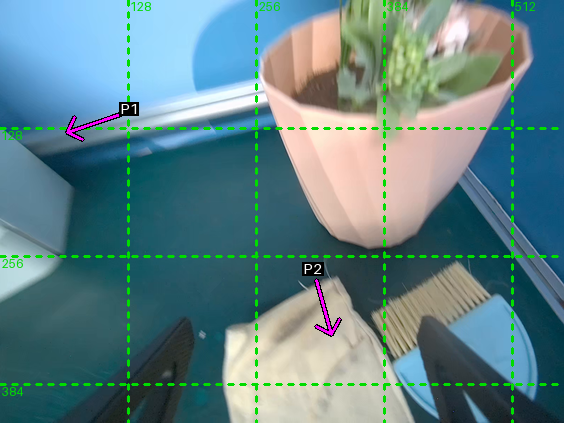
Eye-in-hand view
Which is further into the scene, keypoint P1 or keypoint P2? keypoint P1
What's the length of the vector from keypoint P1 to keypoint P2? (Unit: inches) 20.8
